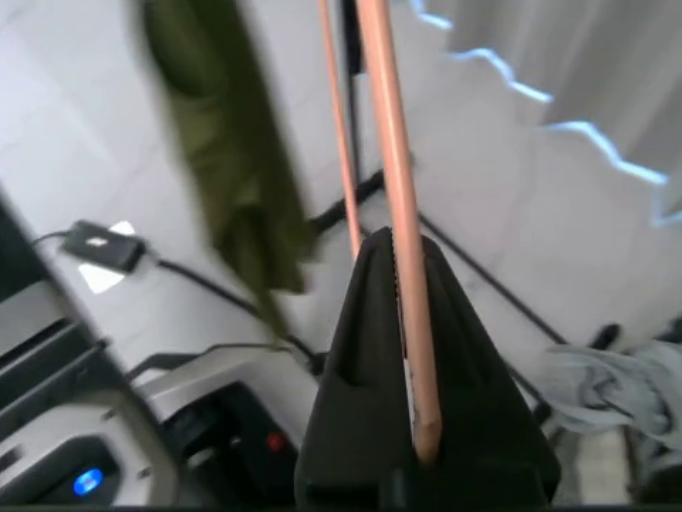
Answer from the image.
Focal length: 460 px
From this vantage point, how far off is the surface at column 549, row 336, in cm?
111.7 centimetres.
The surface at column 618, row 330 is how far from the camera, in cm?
108.3 centimetres.
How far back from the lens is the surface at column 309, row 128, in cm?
145.0 centimetres.
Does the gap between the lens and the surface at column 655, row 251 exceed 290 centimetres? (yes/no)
No.
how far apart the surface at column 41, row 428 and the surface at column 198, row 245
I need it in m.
0.898 metres.
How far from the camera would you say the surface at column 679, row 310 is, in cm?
112.5 centimetres.
